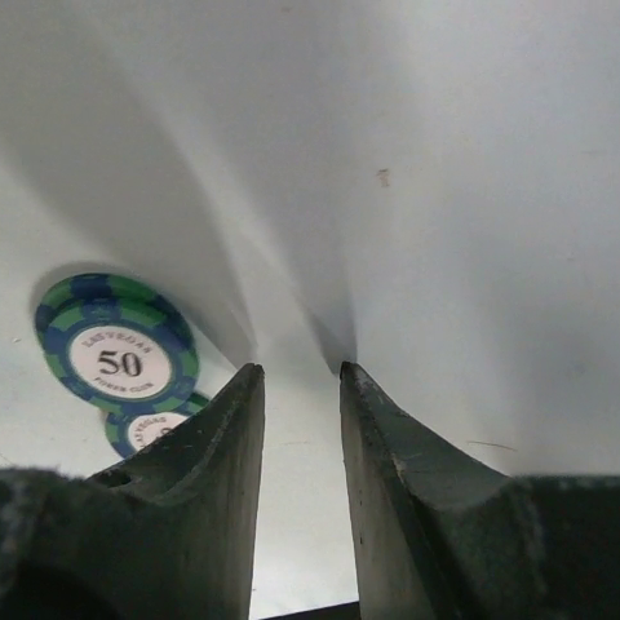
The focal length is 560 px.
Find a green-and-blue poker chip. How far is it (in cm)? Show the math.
Location: (118, 351)
Opposite edges: (48, 364), (194, 349)
Size in pixels = √((194 - 48)² + (364 - 349)²) = 147 px
True size ≈ 3.9 cm
Distance = focal length × true size / size in pixels = 560 × 3.9 / 147 = 14.9 cm
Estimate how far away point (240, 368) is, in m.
0.146
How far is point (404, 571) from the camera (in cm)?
6.0
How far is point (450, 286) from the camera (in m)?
0.130
